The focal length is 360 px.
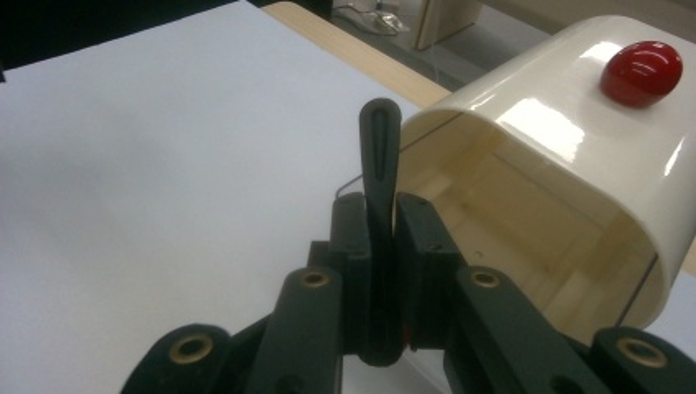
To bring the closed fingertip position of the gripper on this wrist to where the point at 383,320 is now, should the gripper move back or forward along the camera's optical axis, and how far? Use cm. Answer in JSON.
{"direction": "back", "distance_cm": 2.3}

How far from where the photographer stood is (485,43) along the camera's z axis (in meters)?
2.026

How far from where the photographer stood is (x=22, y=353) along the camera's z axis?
260mm

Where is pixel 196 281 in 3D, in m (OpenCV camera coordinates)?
(-0.129, 0.072, 0.305)

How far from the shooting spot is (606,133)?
0.480 feet

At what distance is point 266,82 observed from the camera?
48.2 centimetres

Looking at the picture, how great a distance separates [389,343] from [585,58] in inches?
7.11

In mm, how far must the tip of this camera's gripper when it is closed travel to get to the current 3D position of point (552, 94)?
112

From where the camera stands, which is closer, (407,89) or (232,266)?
(232,266)

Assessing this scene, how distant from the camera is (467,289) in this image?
6.7cm

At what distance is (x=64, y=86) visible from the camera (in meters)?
0.440

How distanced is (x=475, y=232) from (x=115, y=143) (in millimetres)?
391

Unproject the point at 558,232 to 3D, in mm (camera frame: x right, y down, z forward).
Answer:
(182, 29, 303)

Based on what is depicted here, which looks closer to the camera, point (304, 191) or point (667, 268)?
point (667, 268)

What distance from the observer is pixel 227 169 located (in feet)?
1.257

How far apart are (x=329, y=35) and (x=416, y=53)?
56.42 inches

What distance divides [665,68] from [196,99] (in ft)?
1.466

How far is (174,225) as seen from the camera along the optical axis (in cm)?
33.5

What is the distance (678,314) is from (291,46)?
55.9cm

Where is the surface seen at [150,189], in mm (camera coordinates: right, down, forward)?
(-198, -9, 358)

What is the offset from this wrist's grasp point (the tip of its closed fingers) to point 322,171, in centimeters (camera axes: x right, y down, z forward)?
(-3.5, -3.8, 28.2)

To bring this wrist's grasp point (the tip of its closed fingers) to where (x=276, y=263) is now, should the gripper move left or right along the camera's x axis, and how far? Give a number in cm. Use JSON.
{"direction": "left", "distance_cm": 7.2}

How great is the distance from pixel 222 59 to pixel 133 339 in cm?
38.2

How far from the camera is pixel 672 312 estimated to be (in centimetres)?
32.9

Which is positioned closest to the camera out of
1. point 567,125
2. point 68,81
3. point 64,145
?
point 567,125

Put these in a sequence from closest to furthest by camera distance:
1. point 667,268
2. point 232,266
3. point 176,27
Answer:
1. point 667,268
2. point 232,266
3. point 176,27

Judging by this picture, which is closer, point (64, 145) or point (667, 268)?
point (667, 268)
